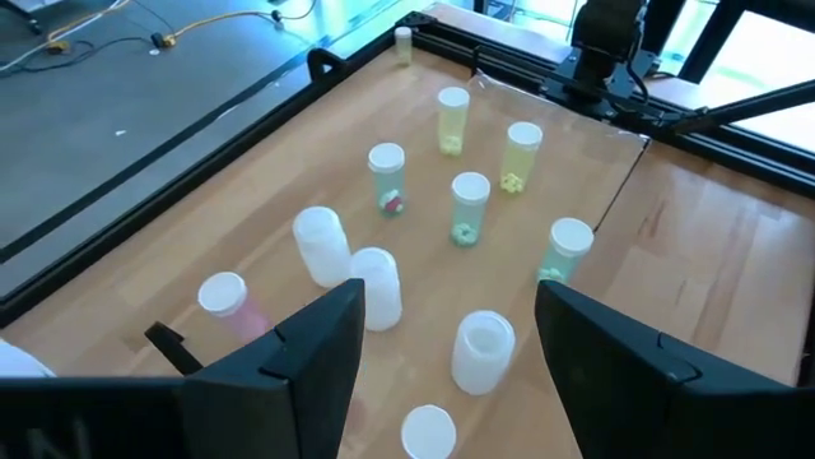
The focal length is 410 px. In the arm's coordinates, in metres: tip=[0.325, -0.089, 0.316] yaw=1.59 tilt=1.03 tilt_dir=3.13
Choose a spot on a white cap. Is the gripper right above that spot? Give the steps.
White cap: pixel (428, 427)
Spot straight below the gripper: (421, 423)
Offset right in the picture: about 0.004 m
Offset up in the picture: about -0.002 m
Picture right, in the arm's axes = (cos(yaw), sin(yaw)) = (cos(1.59), sin(1.59)) = (-0.019, 1.000)
Picture up, in the arm's axes = (-sin(yaw), cos(yaw)) = (-1.000, -0.019)
Move = offset right * picture right + offset up * picture up = 0.004 * (-0.019, 1.000) + (-0.002) * (-1.000, -0.019) = (0.002, 0.004) m
Target = tip + move = (0.325, -0.089) + (0.002, 0.004) = (0.327, -0.085) m
Distance to move = sqrt(0.002^2 + 0.004^2) = 0.004 m
Lined up (within 0.02 m)? 0.004 < 0.02, so yes
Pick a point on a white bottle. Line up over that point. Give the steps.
White bottle: pixel (321, 237)
Spot straight below the gripper: (421, 423)
Offset right in the picture: about -0.063 m
Offset up in the picture: about 0.113 m
Picture right, in the arm's axes = (cos(yaw), sin(yaw)) = (cos(1.59), sin(1.59)) = (-0.019, 1.000)
Picture up, in the arm's axes = (-sin(yaw), cos(yaw)) = (-1.000, -0.019)
Move = offset right * picture right + offset up * picture up = -0.063 * (-0.019, 1.000) + 0.113 * (-1.000, -0.019) = (-0.112, -0.065) m
Target = tip + move = (0.325, -0.089) + (-0.112, -0.065) = (0.213, -0.154) m
Distance to move = sqrt((-0.112)^2 + (-0.065)^2) = 0.129 m
Lined up already (within 0.02 m)? 0.129 >= 0.02, so no
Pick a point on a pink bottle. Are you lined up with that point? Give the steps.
Pink bottle: pixel (224, 300)
Spot straight below the gripper: (421, 423)
Offset right in the picture: about -0.114 m
Offset up in the picture: about 0.068 m
Picture right, in the arm's axes = (cos(yaw), sin(yaw)) = (cos(1.59), sin(1.59)) = (-0.019, 1.000)
Picture up, in the arm's axes = (-sin(yaw), cos(yaw)) = (-1.000, -0.019)
Move = offset right * picture right + offset up * picture up = -0.114 * (-0.019, 1.000) + 0.068 * (-1.000, -0.019) = (-0.066, -0.115) m
Target = tip + move = (0.325, -0.089) + (-0.066, -0.115) = (0.259, -0.204) m
Distance to move = sqrt((-0.066)^2 + (-0.115)^2) = 0.133 m
Lined up (within 0.02 m)? 0.133 >= 0.02, so no
